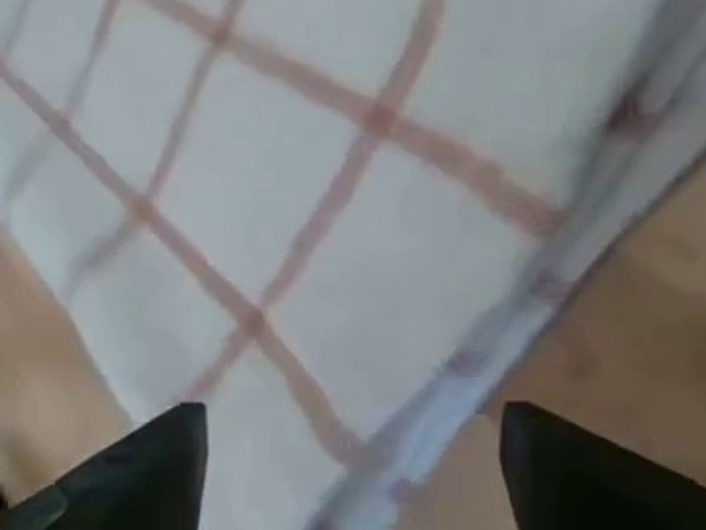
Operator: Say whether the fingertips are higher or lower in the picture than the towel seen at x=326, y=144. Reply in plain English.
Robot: In the picture, the fingertips appear lower than the towel seen at x=326, y=144.
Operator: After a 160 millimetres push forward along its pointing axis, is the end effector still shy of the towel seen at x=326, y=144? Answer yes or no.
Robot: No.
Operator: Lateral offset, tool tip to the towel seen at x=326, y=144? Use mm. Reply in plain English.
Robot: Looks like 5 millimetres to the left.
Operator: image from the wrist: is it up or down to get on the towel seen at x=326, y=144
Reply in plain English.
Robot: Camera frame says up.
